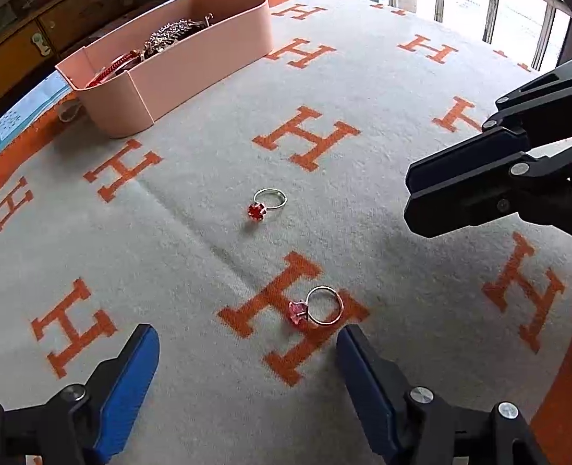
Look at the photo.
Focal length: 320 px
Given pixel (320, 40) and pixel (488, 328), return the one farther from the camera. pixel (320, 40)
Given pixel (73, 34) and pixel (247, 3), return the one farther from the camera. pixel (73, 34)
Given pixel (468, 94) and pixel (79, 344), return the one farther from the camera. pixel (468, 94)
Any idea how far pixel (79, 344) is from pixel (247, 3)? 30.6 cm
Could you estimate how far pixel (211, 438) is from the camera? 10.8 cm
